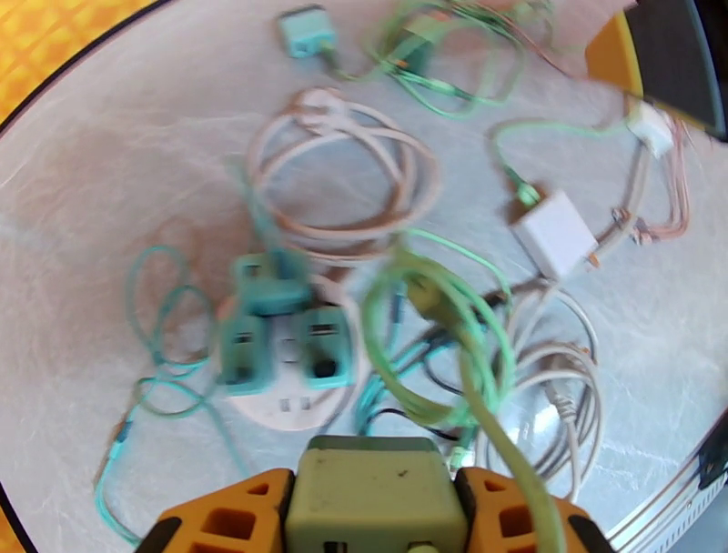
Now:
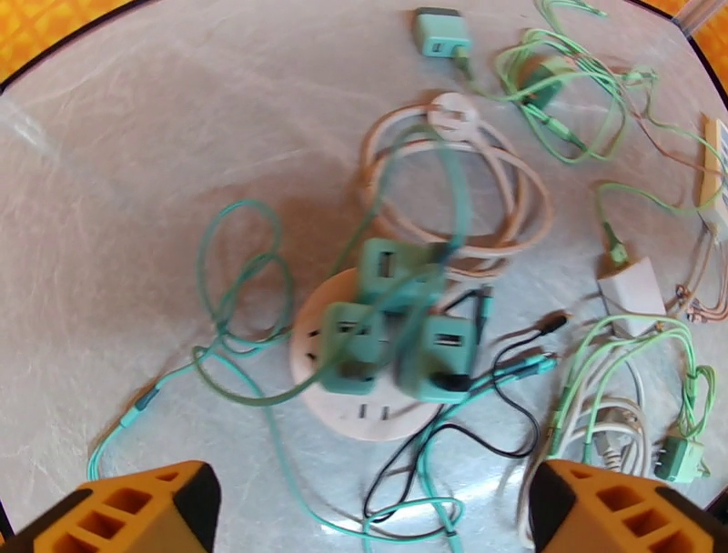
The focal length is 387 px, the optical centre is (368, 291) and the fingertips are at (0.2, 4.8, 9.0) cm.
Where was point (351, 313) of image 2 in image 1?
[243, 323]
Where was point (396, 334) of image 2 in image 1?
[292, 331]
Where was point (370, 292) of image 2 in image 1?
[248, 302]
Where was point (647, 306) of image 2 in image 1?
[570, 241]
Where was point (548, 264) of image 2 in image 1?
[450, 225]
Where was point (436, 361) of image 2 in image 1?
[316, 351]
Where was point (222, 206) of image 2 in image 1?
[140, 255]
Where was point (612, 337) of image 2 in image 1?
[541, 280]
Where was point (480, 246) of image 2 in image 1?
[368, 228]
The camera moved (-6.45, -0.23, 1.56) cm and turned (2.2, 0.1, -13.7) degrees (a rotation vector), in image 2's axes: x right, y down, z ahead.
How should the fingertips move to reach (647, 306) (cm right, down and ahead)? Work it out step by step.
In image 1: (570, 241)
Lens distortion: too large to triangulate
Depth ≈ 23.5 cm
Right of the camera ≈ 21.5 cm
Down from the camera ≈ 1.1 cm
From the fingertips = (right, down, depth) - fingertips = (21.5, 1.1, 23.5) - (0.2, 4.8, 9.0) = (21.3, -3.7, 14.5) cm
Between the fingers? no
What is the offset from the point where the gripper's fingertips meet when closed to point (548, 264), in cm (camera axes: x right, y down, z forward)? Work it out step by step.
In image 1: (450, 225)
Lens distortion: too large to triangulate
Depth ≈ 25.9 cm
Right of the camera ≈ 13.1 cm
Down from the camera ≈ -2.0 cm
From the fingertips = (right, down, depth) - fingertips = (13.1, -2.0, 25.9) - (0.2, 4.8, 9.0) = (12.9, -6.8, 16.9) cm
Between the fingers? no
